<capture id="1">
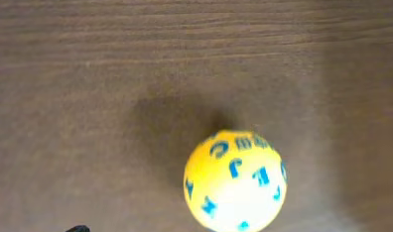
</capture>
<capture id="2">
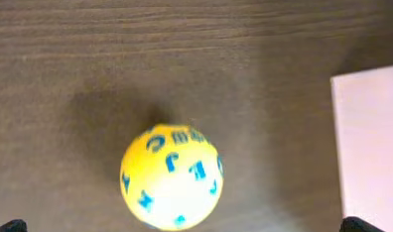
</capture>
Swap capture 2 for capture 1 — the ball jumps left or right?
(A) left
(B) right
B
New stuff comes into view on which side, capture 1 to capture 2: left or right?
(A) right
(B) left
A
